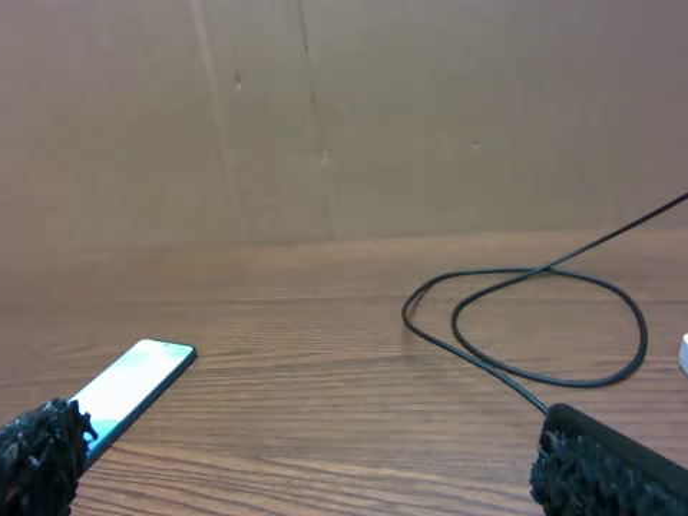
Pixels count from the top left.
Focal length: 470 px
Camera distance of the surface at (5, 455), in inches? It's about 2.7in away.
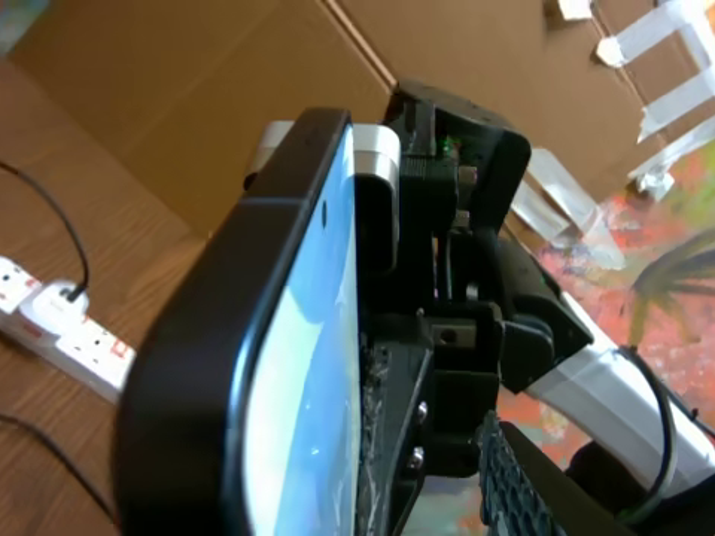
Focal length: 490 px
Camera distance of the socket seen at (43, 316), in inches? It's about 19.7in away.
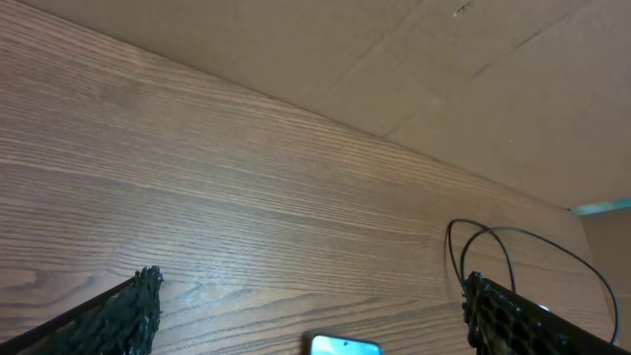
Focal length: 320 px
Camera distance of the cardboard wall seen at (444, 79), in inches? It's about 16.5in away.
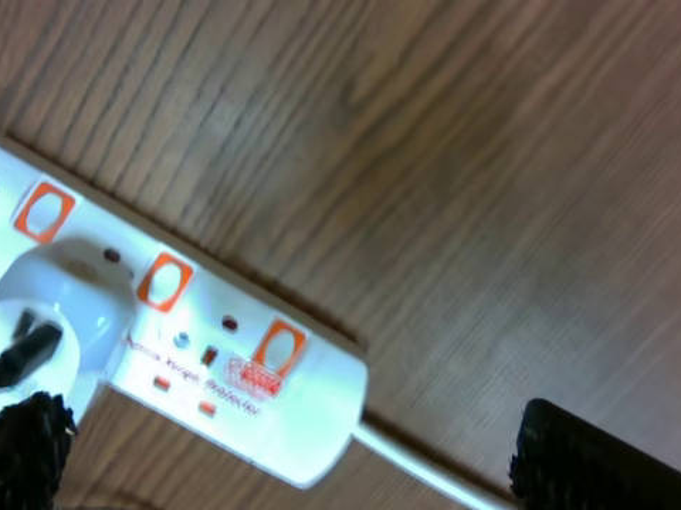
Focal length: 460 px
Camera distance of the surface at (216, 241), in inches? It's about 7.9in away.
